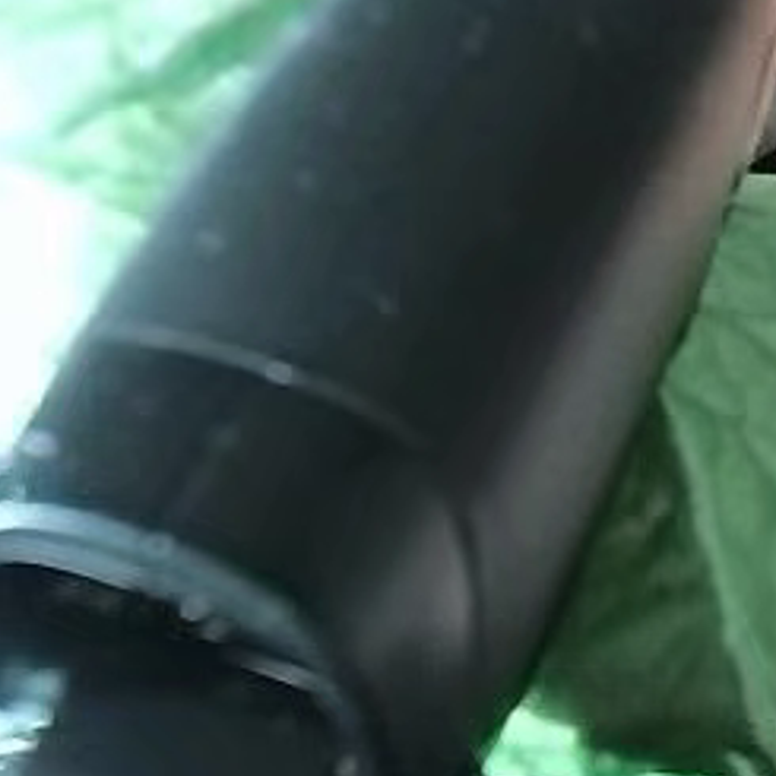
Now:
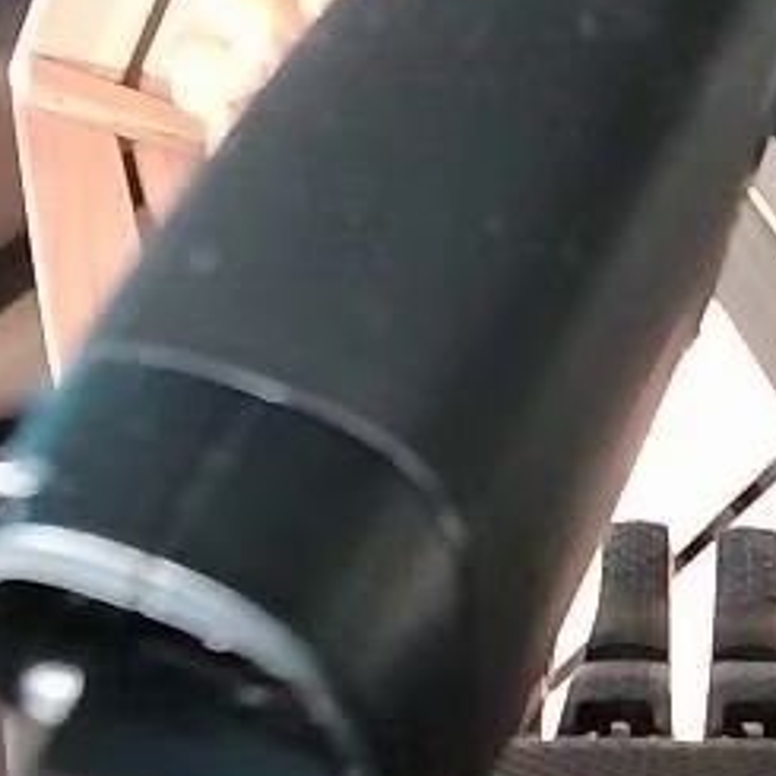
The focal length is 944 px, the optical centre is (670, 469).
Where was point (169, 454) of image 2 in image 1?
on the gripper
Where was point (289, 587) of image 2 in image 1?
on the gripper
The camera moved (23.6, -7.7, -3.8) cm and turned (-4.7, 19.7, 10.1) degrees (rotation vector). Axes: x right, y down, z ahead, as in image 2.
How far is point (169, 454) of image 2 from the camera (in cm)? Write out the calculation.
Same point in image 1: it moves with the camera, so can't triangulate
Depth ≈ 5.5 cm
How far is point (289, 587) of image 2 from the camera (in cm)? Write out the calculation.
Same point in image 1: it moves with the camera, so can't triangulate
Depth ≈ 5.3 cm
